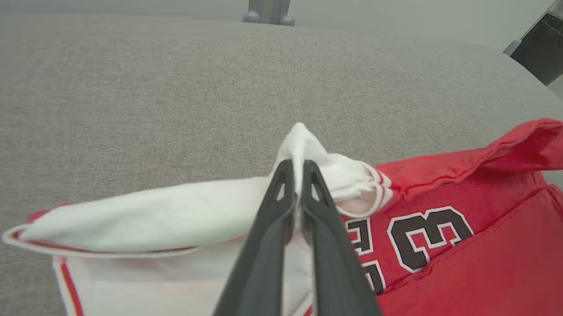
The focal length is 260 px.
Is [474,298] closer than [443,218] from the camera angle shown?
Yes

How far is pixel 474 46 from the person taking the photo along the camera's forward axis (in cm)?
47.6

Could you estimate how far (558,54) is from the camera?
88.4 cm

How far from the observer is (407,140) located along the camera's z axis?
9.98 inches

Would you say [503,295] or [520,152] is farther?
[520,152]

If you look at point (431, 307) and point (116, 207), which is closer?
point (116, 207)

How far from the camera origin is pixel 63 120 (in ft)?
0.647

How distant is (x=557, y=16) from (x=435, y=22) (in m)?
0.623

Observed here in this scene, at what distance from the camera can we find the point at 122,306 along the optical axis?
14.0 cm

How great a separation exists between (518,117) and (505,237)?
21.8 centimetres

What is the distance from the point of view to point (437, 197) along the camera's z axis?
0.218 meters

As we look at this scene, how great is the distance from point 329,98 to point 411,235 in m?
0.150

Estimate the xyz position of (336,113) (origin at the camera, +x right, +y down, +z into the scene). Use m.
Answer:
(0.056, -0.045, 0.255)

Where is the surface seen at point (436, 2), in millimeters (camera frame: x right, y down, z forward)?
(437, -439, 686)

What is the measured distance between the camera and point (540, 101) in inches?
15.03

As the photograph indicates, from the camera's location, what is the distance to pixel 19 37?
0.806 ft

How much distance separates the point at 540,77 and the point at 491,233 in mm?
1216

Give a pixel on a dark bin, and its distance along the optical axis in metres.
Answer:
(554, 47), 0.873 metres
